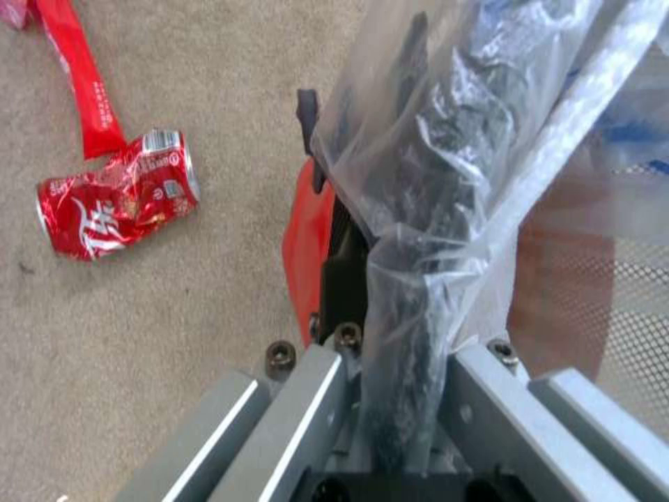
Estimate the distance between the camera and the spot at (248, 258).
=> approx. 14.8 inches
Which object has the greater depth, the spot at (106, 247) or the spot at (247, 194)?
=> the spot at (247, 194)
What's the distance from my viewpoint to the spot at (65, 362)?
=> approx. 12.3 inches
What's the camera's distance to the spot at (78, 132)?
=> approx. 12.6 inches
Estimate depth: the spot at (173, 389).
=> approx. 13.6 inches
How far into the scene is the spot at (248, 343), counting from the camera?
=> approx. 14.8 inches
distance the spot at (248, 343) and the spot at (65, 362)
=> approx. 6.6 inches
